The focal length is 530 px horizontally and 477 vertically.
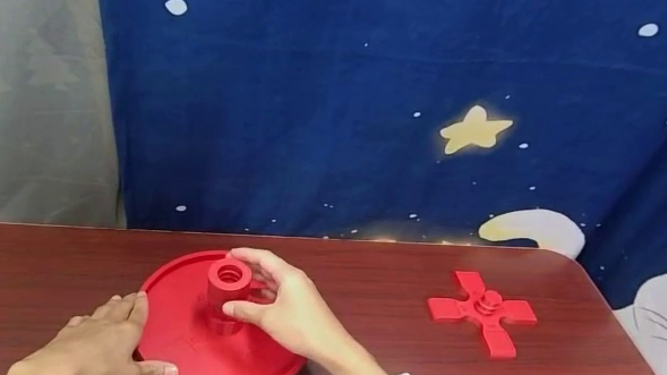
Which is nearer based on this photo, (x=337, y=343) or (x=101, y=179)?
(x=337, y=343)

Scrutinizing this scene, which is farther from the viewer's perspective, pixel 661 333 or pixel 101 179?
pixel 661 333

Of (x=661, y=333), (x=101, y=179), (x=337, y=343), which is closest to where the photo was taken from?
(x=337, y=343)

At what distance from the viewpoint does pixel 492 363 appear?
61.4 cm

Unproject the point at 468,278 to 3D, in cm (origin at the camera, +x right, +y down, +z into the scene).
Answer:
(16.4, 12.6, 69.7)

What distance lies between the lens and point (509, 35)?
525 mm

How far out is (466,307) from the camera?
661 millimetres

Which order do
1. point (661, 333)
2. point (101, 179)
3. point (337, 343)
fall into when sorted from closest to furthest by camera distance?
point (337, 343) < point (101, 179) < point (661, 333)

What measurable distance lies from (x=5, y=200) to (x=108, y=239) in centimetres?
13.0

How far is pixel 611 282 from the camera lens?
2.501 feet

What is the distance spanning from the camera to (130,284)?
0.572 metres

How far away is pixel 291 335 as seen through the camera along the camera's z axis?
1.489ft

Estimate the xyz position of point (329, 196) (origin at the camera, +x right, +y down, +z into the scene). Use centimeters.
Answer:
(-0.7, 1.2, 65.6)

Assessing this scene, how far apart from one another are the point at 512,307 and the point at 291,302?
1.067 ft

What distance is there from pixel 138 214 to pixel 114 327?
0.198 metres

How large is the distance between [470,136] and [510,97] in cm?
6.0

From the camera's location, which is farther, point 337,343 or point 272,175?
point 272,175

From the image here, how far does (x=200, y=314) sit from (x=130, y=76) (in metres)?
0.285

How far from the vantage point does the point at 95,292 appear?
0.557 m

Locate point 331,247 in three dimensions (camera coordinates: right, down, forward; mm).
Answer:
(-5, 87, 707)

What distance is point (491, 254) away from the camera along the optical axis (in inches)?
30.53

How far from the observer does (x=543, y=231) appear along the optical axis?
2.525ft

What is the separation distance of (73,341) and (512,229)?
1.871ft
